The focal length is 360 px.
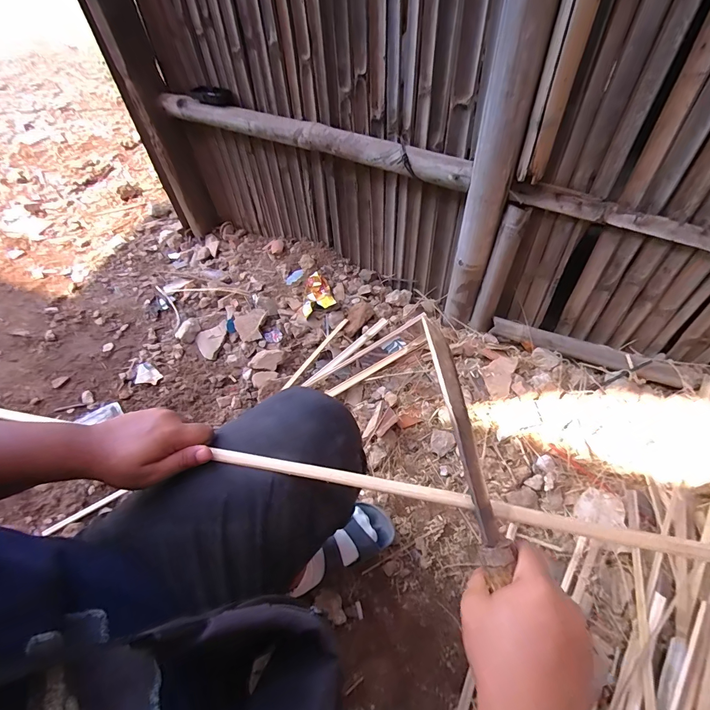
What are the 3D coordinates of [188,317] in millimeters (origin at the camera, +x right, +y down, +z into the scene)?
(-490, -109, 1060)

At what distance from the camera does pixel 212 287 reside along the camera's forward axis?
42.81 inches

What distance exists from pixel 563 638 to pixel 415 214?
0.84m

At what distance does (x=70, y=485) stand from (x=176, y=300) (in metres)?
0.57

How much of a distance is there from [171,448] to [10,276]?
55.93 inches

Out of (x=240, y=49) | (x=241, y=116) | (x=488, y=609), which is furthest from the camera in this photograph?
(x=241, y=116)

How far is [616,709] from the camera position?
51.0cm

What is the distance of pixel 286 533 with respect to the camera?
376 mm

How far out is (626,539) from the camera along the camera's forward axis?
304 millimetres

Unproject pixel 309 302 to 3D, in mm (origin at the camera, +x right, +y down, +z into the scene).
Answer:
(-127, -145, 1002)

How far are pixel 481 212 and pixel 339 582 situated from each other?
76.9 cm

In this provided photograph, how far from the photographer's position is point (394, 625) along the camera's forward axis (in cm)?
64.2

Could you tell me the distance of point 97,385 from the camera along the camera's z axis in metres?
0.98

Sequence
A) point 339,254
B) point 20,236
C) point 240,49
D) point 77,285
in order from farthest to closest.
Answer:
point 20,236
point 77,285
point 339,254
point 240,49

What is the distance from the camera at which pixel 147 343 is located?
1.05 meters

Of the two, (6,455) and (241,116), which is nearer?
(6,455)

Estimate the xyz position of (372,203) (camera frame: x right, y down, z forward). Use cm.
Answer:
(4.4, -39.2, 93.4)

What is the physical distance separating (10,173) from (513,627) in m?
2.55

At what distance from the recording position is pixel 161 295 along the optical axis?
114.3 cm

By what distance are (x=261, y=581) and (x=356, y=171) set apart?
33.42 inches

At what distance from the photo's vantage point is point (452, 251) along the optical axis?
0.89m

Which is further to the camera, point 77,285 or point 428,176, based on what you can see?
point 77,285

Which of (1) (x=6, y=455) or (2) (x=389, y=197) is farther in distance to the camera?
(2) (x=389, y=197)
